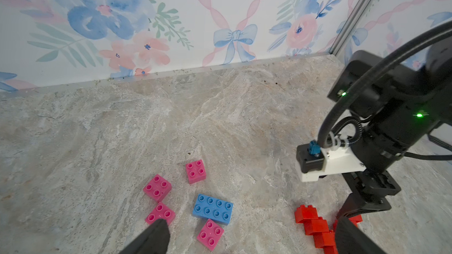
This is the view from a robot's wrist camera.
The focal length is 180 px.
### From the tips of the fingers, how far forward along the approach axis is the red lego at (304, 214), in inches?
approximately 6.7 inches

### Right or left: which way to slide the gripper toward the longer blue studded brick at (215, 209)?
left

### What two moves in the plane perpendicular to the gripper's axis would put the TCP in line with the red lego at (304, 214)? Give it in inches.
right by 3.8 inches; down by 8.3 inches

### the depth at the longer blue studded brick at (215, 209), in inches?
approximately 12.4 inches

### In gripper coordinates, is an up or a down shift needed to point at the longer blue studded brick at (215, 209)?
down

